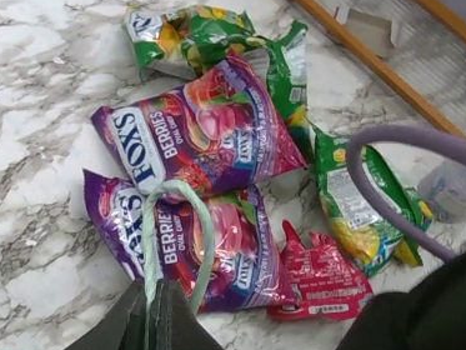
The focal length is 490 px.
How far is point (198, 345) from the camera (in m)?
0.09
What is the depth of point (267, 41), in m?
0.44
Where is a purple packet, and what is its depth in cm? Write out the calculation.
Pixel: (215, 135)
Edges: (125, 168), (274, 106)
Size in the image = √((274 − 125)² + (168 − 106)²) = 161 px
Real size ≈ 13.5 cm
Depth = focal length × real size / size in the image = 490 × 13.5 / 161 = 41.1 cm
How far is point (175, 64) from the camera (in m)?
0.47
